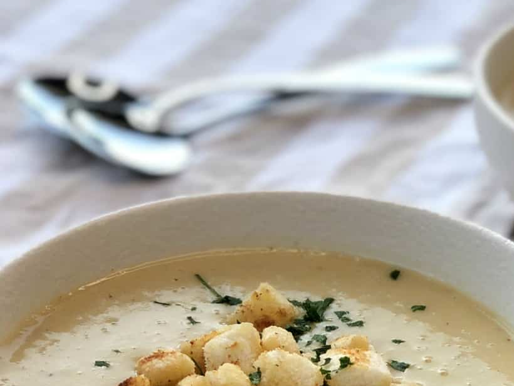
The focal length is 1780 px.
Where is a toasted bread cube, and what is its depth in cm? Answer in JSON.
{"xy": [289, 376], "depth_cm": 47.7}
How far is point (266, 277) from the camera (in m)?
0.545
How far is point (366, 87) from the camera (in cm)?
73.1
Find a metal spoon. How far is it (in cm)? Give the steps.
Pixel: (171, 152)
Edges: (42, 123), (466, 78)
Apparent size = √((466 − 42)² + (123 − 78)²) = 426 px
Actual size ≈ 17.0 cm
Distance = focal length × actual size / apparent size = 1780 × 17.0 / 426 = 71.0 cm
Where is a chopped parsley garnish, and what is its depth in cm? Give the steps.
Pixel: (217, 293)
Edges: (194, 275), (235, 305)
Apparent size = √((235 − 194)² + (305 − 275)²) = 51 px
Actual size ≈ 1.5 cm
Distance = focal length × actual size / apparent size = 1780 × 1.5 / 51 = 52.4 cm
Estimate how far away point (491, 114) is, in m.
0.599
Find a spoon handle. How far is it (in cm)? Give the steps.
Pixel: (324, 81)
Edges: (129, 105), (466, 76)
Apparent size = √((466 − 129)² + (105 − 76)²) = 338 px
Actual size ≈ 13.9 cm
Distance = focal length × actual size / apparent size = 1780 × 13.9 / 338 = 73.2 cm
